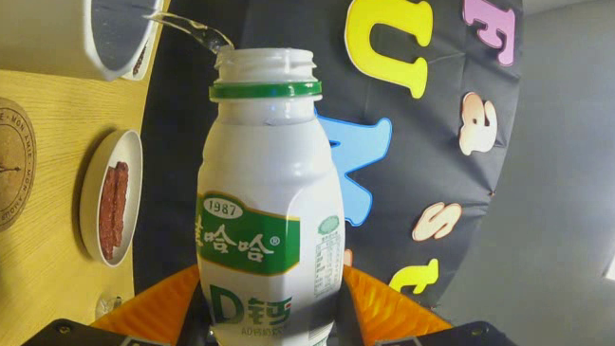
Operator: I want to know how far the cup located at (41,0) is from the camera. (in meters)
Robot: 0.049 meters
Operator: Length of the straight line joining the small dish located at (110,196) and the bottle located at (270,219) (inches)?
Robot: 13.2 inches
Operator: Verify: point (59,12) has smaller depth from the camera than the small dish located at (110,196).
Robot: yes
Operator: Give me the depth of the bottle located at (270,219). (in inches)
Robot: 3.6 inches
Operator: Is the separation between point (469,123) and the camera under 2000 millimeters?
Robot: yes
